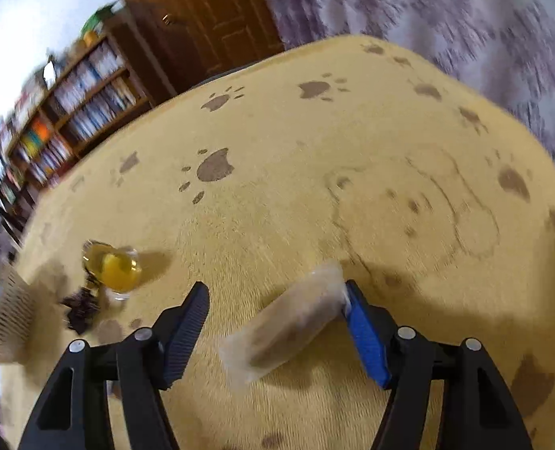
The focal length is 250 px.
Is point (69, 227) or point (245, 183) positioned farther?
point (69, 227)

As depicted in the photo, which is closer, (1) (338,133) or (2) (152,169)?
(1) (338,133)

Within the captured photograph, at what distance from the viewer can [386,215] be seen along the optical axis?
0.454 ft

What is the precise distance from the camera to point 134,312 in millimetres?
155

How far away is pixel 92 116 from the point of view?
3.974 ft

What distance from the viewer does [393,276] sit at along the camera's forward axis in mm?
118

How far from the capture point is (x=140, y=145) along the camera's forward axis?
0.305m

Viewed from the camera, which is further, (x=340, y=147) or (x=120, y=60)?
(x=120, y=60)

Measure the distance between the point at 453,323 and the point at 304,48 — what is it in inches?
15.49

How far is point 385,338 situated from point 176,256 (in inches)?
5.89

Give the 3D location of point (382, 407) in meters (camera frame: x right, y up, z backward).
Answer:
(0.049, -0.086, -0.084)

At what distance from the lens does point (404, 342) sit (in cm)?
6.8

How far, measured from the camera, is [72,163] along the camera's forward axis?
1353mm

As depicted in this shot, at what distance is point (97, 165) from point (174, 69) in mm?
1328

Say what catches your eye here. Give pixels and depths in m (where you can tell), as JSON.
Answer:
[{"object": "dark wrapped candy", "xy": [80, 309], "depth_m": 0.154}, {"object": "basket", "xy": [12, 309]}, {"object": "yellow jelly cup", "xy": [115, 265], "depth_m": 0.155}, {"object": "clear-wrapped brown snack bar", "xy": [292, 321]}]

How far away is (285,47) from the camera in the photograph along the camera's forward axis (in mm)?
1073

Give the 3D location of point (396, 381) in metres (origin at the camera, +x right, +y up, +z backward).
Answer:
(0.035, -0.046, -0.055)

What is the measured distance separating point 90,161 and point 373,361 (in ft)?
1.688
